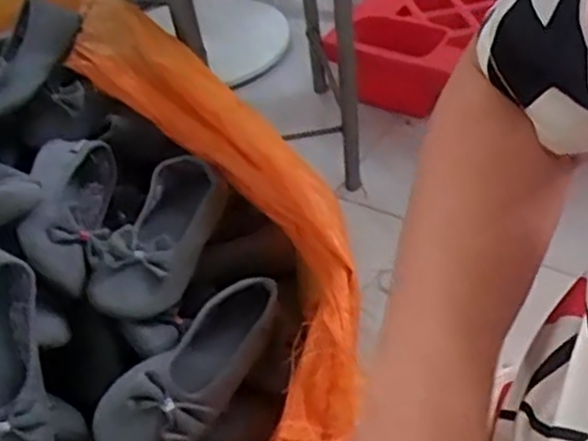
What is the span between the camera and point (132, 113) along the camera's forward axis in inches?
37.65

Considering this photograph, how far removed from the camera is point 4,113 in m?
0.95

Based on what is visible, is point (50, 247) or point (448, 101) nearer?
point (448, 101)

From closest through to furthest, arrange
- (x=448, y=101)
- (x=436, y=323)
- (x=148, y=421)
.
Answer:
1. (x=436, y=323)
2. (x=448, y=101)
3. (x=148, y=421)

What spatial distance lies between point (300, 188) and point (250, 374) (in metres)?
0.21

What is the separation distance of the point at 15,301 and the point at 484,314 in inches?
20.92

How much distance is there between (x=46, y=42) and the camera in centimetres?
103.1

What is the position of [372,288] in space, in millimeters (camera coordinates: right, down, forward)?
(118, 103, 1108)

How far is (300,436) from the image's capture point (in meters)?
0.63

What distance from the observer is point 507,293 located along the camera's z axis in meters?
0.34

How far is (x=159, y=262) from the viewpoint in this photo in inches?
30.36

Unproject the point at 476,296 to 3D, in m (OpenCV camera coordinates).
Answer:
(0.084, 0.035, 0.338)

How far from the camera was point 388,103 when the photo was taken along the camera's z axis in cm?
135.2

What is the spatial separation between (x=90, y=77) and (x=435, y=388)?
2.540ft

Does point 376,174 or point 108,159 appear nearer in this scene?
point 108,159

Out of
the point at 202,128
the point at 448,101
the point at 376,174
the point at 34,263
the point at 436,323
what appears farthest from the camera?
the point at 376,174

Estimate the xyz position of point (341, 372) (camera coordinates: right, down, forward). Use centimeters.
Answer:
(4.0, 12.9, 62.3)

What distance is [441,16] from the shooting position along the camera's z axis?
4.555 feet

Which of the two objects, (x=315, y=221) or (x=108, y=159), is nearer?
(x=315, y=221)

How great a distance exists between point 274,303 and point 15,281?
10.05 inches

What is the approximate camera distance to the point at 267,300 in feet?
2.55

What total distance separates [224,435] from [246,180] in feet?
0.94

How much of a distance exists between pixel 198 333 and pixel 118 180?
0.28 meters
